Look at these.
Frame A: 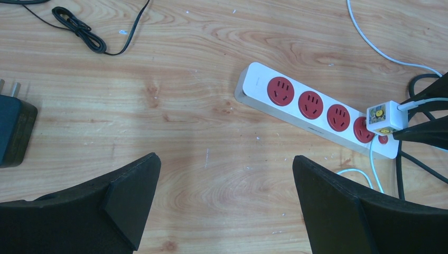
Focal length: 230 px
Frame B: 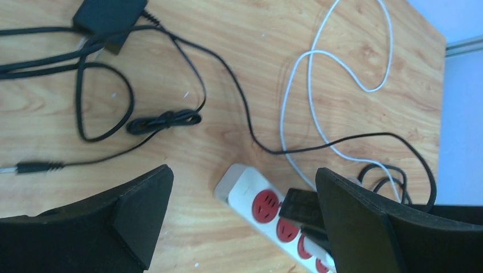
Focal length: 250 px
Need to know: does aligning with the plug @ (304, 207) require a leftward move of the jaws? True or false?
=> False
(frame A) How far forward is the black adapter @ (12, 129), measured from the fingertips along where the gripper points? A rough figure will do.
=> ~4 centimeters
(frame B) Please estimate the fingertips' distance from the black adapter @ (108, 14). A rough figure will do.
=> ~15 centimeters
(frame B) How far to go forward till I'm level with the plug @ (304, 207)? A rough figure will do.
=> ~1 centimeter
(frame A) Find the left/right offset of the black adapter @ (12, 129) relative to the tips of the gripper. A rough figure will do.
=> Left 19 centimeters
